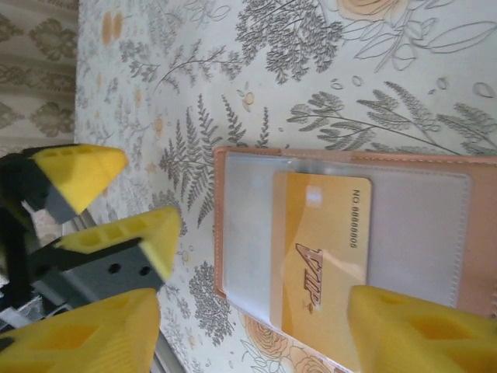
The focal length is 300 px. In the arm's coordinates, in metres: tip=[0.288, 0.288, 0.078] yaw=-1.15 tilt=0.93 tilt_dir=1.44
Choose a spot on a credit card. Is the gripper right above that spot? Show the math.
Credit card: at (322, 241)
Spot straight below the gripper: (357, 264)
Gap right in the picture ~ -0.017 m
Gap up in the picture ~ 0.008 m
Picture right, in the arm's axes = (cos(yaw), sin(yaw)) = (cos(-1.15), sin(-1.15)) = (0.408, -0.913)
Picture up, in the arm's axes = (-sin(yaw), cos(yaw)) = (0.913, 0.408)
Move = gap right * picture right + gap up * picture up = -0.017 * (0.408, -0.913) + 0.008 * (0.913, 0.408) = (0.000, 0.019) m
Target = tip + move = (0.288, 0.288) + (0.000, 0.019) = (0.288, 0.307) m
Length of the move = sqrt(0.000**2 + 0.019**2) = 0.019 m
Lined up (within 0.02 m)? 0.019 < 0.02, so yes
